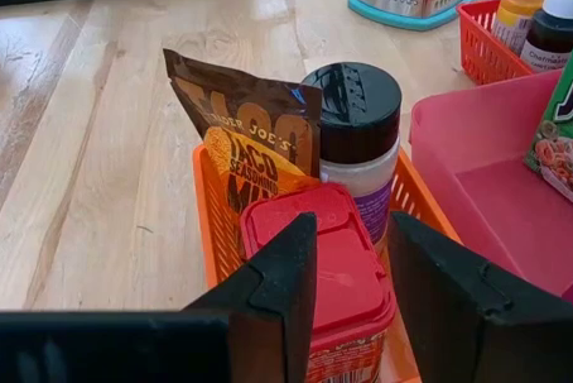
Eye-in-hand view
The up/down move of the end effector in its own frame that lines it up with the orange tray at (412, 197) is 4.0 cm down.
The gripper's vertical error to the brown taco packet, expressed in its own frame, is 1.2 cm up.
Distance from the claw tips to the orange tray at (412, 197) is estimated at 11.6 cm.
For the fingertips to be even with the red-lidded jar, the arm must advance 1.8 cm.
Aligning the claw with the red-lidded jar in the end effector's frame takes 0.4 cm to the right and 3.9 cm down.
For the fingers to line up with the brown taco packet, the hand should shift 3.5 cm to the left.
